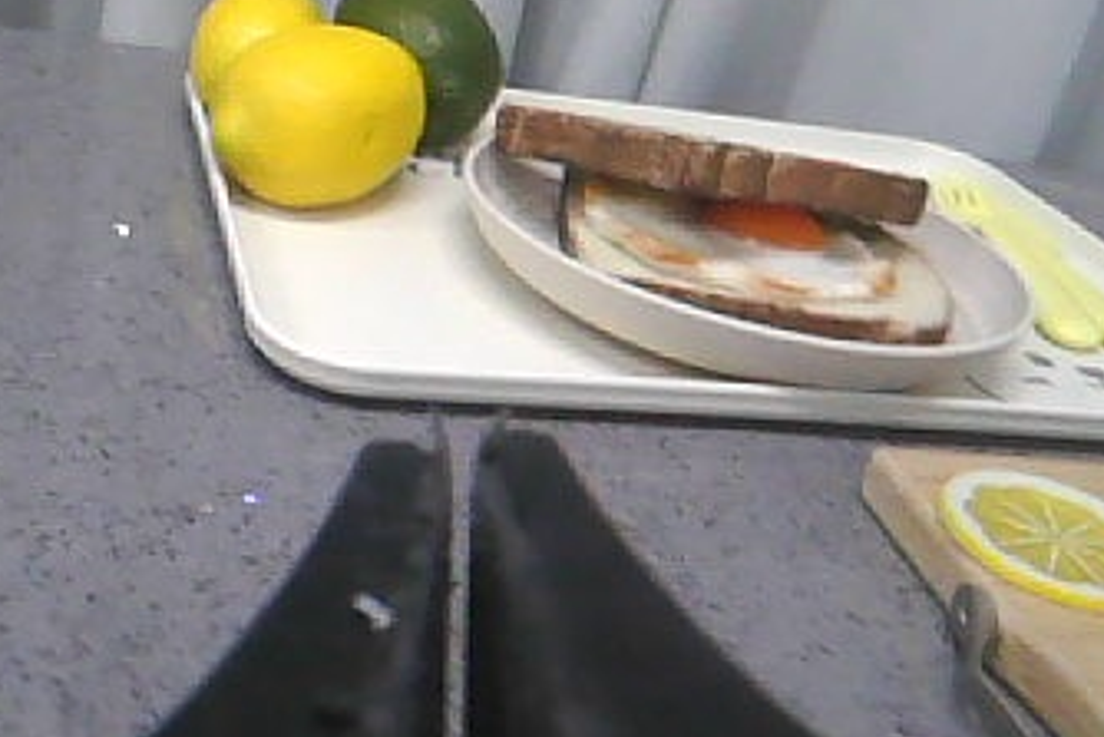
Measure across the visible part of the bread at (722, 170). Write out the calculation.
True size ~ 15.1 cm
Edge pixels: (498, 129), (923, 208)
Size in pixels = sqrt((923 - 498)**2 + (208 - 129)**2) = 432 px
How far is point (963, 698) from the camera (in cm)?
37.6
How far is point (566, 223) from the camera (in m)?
0.54
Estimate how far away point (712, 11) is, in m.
0.77
